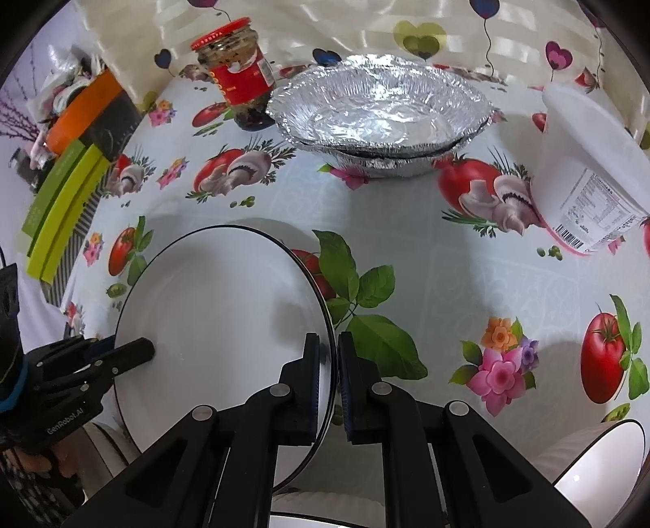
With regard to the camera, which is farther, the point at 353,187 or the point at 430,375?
the point at 353,187

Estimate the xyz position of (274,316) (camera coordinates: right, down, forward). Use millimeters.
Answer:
(-30, 24, 146)

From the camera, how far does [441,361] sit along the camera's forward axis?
0.121m

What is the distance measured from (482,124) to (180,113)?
1.459 feet

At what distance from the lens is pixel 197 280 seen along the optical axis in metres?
0.166

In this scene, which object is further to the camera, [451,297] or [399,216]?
[399,216]

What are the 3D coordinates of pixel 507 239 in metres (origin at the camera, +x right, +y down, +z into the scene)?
(0.124, -0.025, 0.134)

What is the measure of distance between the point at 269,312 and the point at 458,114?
0.222 meters

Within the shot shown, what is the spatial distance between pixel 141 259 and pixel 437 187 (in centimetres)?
28.8

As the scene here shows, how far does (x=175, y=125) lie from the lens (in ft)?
1.021

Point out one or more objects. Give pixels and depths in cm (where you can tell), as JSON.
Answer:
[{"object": "ribbed white bowl", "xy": [601, 459]}, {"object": "red-lidded jar", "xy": [240, 81], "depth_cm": 18.3}]

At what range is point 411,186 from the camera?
166 mm

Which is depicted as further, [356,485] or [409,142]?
[409,142]

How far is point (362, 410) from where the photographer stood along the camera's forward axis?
7.0 centimetres

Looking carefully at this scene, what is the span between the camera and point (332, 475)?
0.359 ft

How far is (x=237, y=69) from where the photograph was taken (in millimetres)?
169

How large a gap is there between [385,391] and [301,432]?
0.099 ft

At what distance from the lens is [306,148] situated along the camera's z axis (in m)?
0.145
